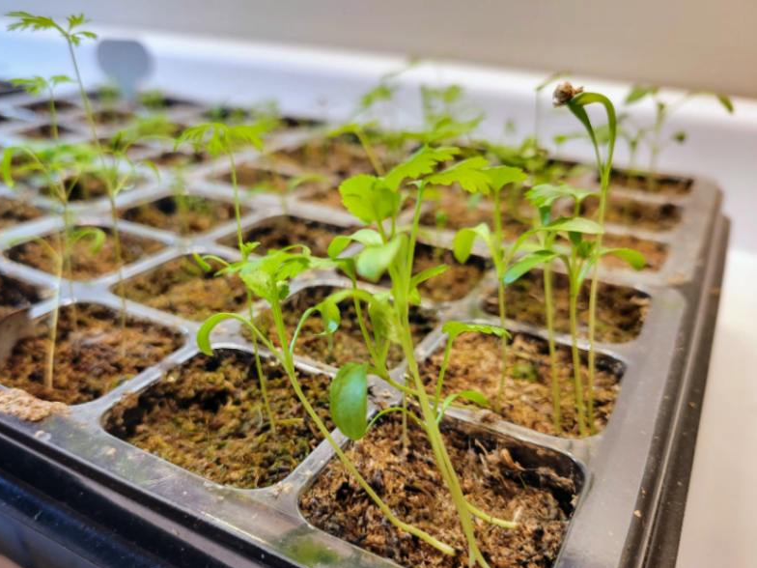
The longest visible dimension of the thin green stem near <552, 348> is 4 cm.
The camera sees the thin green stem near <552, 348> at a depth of 20 cm.
